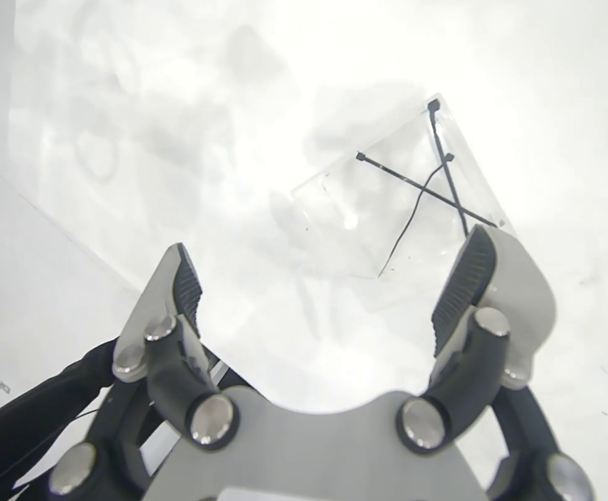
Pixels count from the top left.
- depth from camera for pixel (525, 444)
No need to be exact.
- 7 cm
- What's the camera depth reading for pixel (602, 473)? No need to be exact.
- 20 cm
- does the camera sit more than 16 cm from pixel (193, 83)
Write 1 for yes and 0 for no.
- 1
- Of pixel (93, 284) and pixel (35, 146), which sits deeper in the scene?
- pixel (93, 284)
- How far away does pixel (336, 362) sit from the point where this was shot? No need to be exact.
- 26 cm
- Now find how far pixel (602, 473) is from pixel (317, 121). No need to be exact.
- 33 cm
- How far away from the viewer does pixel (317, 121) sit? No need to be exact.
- 18 cm
